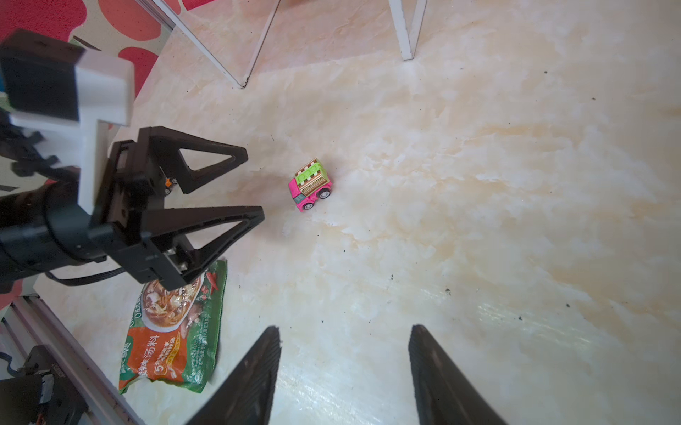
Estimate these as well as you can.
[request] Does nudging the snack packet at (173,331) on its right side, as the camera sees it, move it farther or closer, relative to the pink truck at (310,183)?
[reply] Farther.
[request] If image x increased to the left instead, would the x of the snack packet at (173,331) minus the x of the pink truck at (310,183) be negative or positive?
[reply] Positive.
